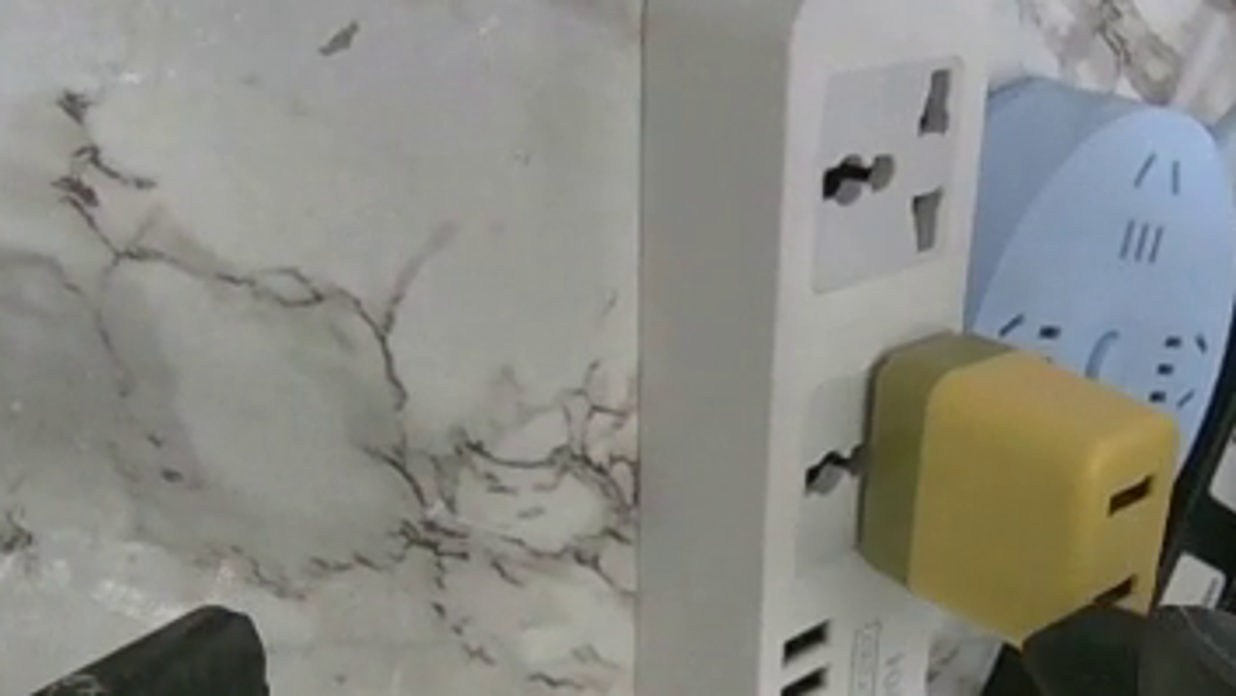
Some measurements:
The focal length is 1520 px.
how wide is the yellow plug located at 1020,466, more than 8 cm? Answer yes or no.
No.

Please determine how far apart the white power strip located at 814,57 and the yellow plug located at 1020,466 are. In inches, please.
Around 2.8 in.

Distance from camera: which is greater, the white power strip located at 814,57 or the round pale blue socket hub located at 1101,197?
The round pale blue socket hub.

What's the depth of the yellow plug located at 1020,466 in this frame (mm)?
Around 239 mm.

